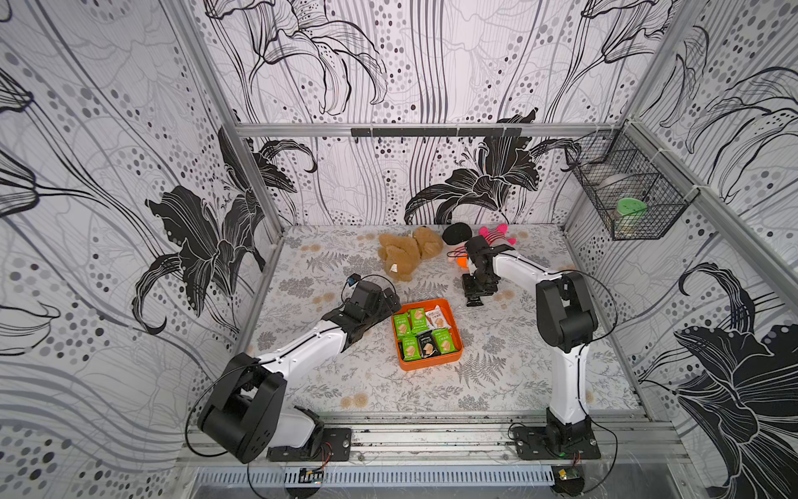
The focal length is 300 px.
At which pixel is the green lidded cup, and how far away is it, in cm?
(628, 223), 83.3 cm
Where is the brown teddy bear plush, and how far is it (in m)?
(402, 255), 1.013 m
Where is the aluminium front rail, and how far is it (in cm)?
(425, 436), 76.4 cm
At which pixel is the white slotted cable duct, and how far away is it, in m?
(250, 477), 0.718 m
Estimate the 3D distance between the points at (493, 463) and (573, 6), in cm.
111.6
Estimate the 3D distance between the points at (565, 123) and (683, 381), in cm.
77.1
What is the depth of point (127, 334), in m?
0.609
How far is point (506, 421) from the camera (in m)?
0.806
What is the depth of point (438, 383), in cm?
84.9
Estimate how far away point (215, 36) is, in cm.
75.9
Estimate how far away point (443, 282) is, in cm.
106.8
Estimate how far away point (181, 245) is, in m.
0.746
